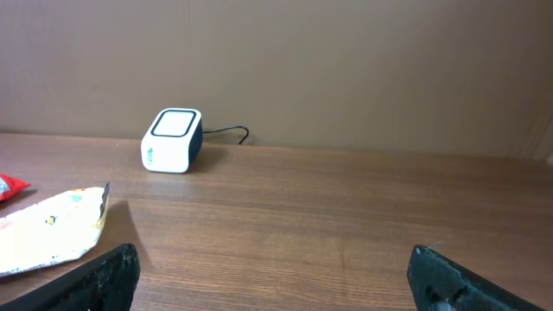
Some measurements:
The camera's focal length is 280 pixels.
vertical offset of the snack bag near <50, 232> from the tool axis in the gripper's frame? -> down 13.7 cm
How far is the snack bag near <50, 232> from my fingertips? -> ~33.3 cm
